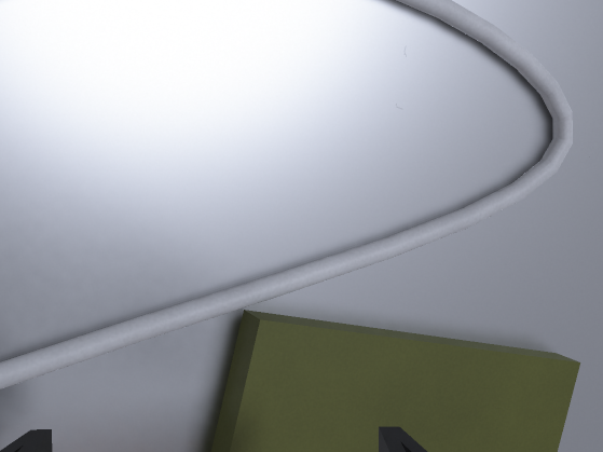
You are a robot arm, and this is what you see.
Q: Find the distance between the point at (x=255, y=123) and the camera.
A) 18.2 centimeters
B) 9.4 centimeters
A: A) 18.2 centimeters
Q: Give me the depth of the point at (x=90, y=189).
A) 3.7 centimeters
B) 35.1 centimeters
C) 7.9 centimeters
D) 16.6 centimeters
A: D) 16.6 centimeters
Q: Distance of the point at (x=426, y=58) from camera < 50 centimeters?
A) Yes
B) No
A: A) Yes
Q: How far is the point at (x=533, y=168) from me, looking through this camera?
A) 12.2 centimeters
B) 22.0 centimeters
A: B) 22.0 centimeters
